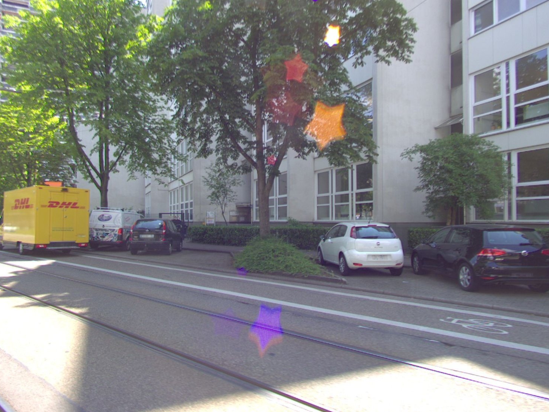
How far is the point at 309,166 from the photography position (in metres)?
22.2

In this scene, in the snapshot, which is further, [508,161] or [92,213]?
[92,213]

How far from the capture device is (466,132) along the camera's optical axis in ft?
58.0

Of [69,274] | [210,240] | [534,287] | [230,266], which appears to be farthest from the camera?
[210,240]

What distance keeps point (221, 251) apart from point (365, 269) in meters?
10.1

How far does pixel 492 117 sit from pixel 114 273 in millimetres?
17740

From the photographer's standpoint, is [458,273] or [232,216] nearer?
[458,273]

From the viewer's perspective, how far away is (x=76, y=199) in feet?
50.3

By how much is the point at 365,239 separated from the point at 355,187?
914cm

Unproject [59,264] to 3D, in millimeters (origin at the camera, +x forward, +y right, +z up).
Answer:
(12706, -7594, -2012)

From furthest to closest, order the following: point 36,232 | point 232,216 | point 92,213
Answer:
point 232,216 > point 92,213 > point 36,232

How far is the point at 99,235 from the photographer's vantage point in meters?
17.2

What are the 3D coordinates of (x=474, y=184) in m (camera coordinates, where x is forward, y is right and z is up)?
(13.63, 7.07, 0.72)

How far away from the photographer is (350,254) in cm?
1003

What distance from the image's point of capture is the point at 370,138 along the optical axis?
11.6 metres

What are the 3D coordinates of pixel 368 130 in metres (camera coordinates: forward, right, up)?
(11.73, 2.89, 2.26)

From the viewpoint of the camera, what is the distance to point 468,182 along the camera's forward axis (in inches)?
542

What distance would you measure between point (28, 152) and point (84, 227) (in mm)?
16128

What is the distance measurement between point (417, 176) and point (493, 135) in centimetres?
346

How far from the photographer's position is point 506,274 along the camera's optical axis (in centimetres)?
775

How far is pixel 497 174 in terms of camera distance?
525 inches

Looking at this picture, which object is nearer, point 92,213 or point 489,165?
point 489,165

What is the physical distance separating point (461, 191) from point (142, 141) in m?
18.1
